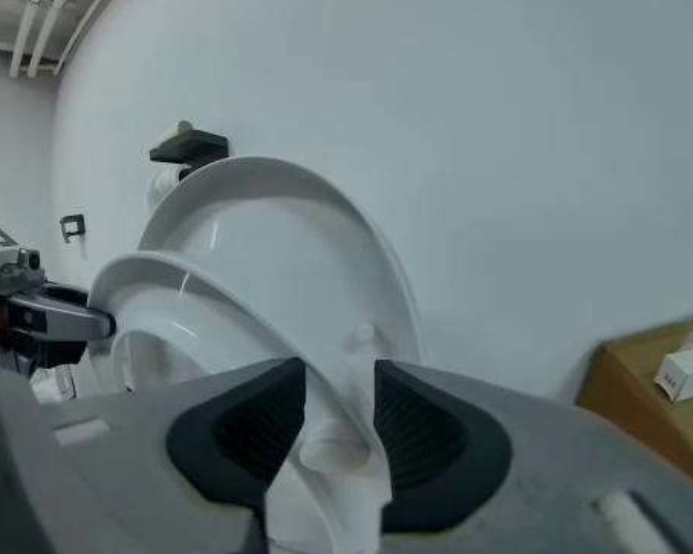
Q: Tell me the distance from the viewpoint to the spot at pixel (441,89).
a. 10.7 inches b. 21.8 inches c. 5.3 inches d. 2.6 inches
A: a
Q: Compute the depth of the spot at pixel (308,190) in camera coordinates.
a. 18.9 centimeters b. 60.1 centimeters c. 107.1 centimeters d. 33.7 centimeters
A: a
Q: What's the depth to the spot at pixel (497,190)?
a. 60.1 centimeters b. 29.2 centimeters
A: b
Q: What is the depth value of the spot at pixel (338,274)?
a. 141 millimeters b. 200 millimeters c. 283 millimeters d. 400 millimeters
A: b
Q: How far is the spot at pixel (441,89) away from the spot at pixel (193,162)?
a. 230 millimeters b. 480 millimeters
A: b
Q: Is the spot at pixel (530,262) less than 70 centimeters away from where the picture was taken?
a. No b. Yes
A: b
